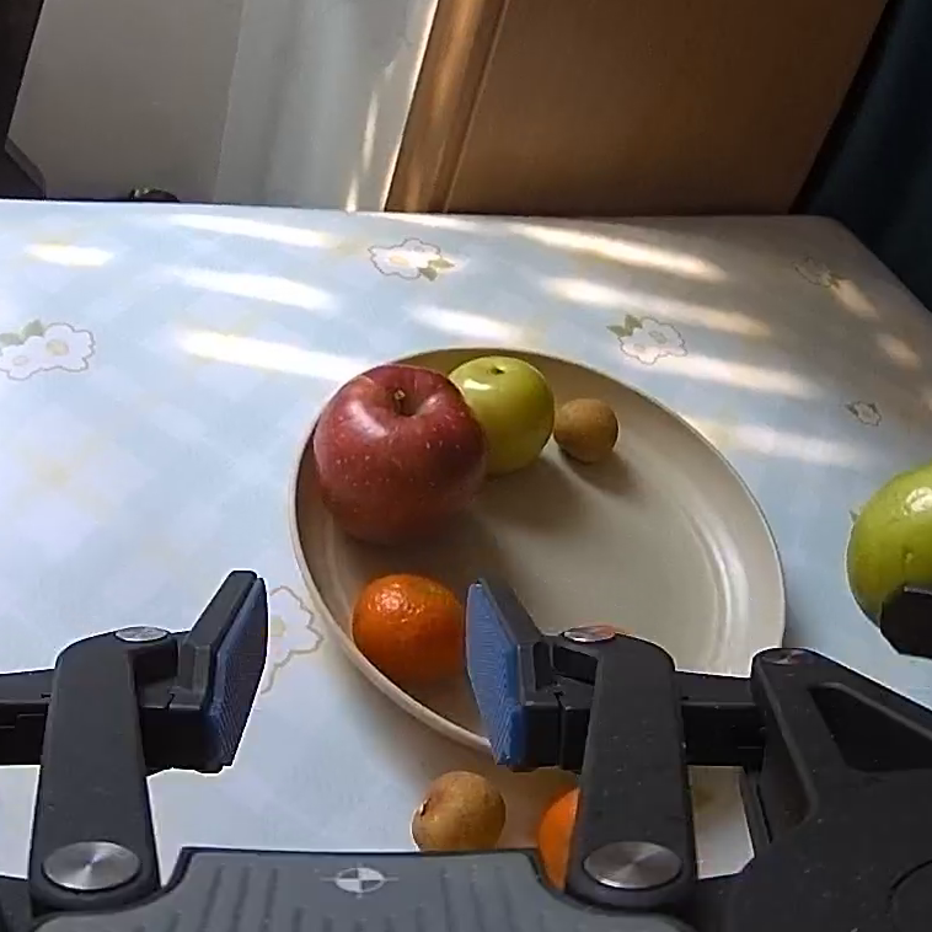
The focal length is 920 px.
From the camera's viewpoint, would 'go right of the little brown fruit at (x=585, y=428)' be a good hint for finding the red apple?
no

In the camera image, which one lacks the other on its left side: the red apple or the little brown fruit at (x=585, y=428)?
the red apple

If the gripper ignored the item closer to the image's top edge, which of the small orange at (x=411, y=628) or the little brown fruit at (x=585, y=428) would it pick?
the small orange

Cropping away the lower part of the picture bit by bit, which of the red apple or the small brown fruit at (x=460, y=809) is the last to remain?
the red apple

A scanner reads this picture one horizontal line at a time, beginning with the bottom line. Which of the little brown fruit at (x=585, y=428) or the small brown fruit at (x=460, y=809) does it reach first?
the small brown fruit

